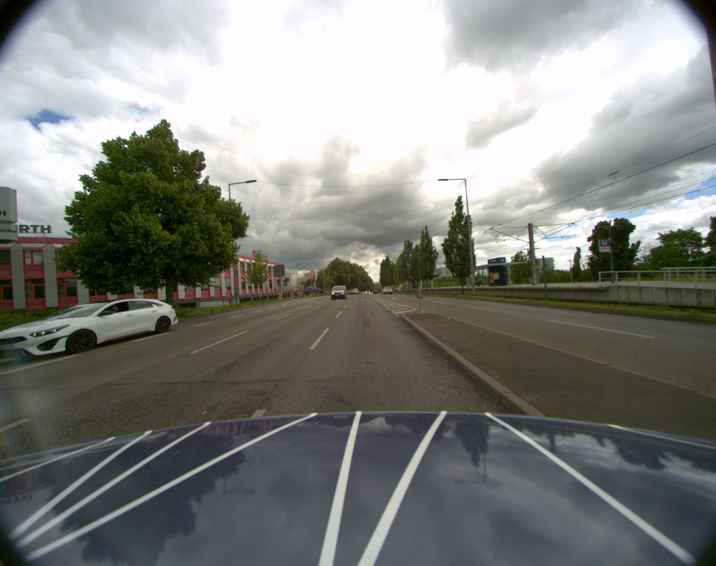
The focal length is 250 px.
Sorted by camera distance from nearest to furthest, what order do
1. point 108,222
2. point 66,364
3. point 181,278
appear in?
1. point 66,364
2. point 108,222
3. point 181,278

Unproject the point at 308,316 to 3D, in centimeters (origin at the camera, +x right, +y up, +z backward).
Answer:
(-281, -171, -1389)

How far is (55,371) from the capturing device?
5.65 m

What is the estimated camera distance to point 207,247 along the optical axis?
14949mm

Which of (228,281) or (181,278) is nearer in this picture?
(181,278)

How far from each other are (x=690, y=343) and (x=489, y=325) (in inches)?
177

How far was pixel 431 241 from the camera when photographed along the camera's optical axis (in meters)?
37.2

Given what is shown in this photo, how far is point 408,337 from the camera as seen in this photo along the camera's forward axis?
784cm

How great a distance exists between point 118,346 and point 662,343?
1543 centimetres

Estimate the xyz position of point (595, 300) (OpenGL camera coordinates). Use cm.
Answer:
(1615, -103, -1719)

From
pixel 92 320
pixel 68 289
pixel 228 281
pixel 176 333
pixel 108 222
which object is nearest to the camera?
pixel 92 320

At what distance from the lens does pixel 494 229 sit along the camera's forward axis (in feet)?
83.9

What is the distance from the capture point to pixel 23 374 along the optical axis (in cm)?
554

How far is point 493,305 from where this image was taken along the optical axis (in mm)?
16250

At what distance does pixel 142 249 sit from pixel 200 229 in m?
3.26

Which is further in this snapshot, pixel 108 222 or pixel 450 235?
pixel 450 235

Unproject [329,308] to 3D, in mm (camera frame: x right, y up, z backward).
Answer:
(-2239, -1688, -18597)

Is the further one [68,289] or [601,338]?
[68,289]

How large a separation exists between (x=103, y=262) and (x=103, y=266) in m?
0.42

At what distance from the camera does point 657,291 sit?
1418 centimetres

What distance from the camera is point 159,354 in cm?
679

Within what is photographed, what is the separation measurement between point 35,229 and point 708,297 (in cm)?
5171

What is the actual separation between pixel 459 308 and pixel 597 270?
4220 cm
